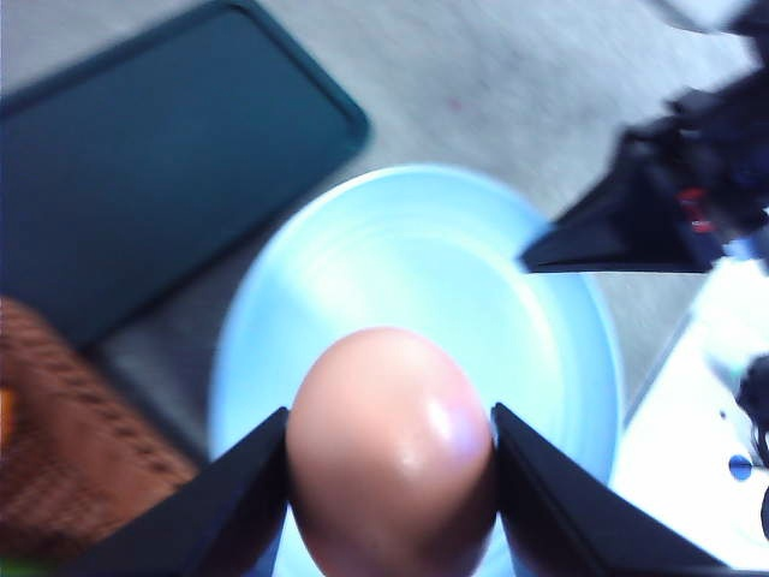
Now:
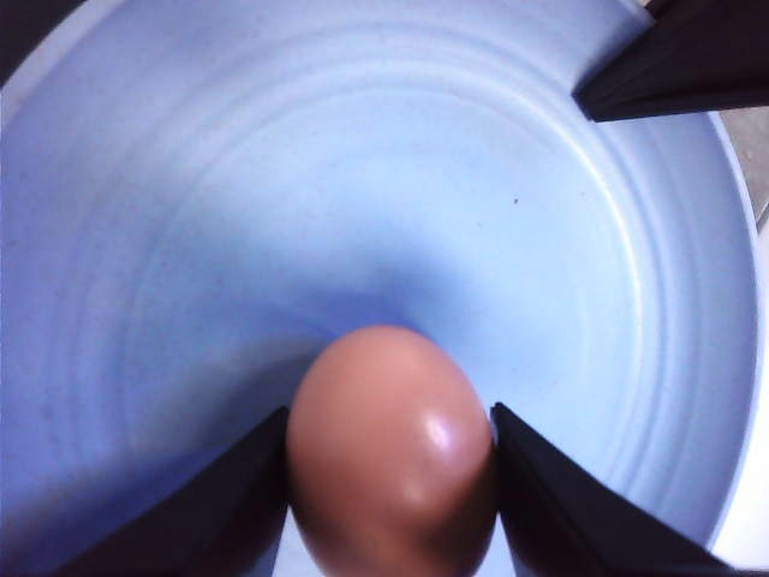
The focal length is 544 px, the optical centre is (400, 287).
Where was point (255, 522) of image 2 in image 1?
on the gripper
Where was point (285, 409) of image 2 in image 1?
on the gripper
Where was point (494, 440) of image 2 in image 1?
on the gripper
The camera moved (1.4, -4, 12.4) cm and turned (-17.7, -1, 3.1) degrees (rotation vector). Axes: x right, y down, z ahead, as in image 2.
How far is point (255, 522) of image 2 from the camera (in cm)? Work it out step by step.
Same point in image 1: it moves with the camera, so can't triangulate
Depth by eye ≈ 9.0 cm
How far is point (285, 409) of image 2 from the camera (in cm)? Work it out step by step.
Same point in image 1: it moves with the camera, so can't triangulate
Depth by eye ≈ 12.2 cm
